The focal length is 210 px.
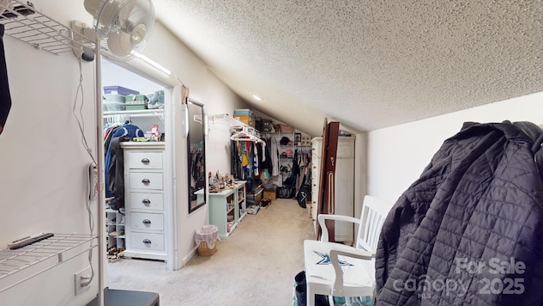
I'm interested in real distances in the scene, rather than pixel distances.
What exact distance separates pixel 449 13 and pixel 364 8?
0.70 ft

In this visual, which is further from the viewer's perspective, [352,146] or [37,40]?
[352,146]

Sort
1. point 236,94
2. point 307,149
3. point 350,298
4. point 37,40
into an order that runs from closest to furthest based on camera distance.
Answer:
point 37,40 → point 350,298 → point 236,94 → point 307,149

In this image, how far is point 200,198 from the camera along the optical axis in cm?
293

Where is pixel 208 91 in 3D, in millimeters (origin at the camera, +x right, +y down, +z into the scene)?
(-957, -923, 3211)

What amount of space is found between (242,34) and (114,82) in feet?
10.3

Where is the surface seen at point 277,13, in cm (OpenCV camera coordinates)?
(2, -58, 90)

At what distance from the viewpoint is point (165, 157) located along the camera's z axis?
8.19 feet

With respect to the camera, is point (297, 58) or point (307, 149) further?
point (307, 149)

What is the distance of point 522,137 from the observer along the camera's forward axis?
20.5 inches

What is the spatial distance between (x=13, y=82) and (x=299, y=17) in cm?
129

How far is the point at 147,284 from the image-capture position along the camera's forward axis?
2102 mm

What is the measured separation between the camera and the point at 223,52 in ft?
6.66

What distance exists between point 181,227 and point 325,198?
1.70 metres

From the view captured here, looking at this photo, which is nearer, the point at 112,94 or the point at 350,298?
the point at 350,298

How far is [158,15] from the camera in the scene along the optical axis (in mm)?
1974

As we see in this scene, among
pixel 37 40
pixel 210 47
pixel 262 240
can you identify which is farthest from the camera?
pixel 262 240

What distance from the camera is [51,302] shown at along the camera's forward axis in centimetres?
108

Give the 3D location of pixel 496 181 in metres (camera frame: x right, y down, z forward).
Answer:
(0.54, 0.07, 0.52)

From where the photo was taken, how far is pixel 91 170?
1299 millimetres

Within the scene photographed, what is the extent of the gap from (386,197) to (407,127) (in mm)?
655

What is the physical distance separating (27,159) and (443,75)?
1.82 m

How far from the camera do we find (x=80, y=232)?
1.25 m
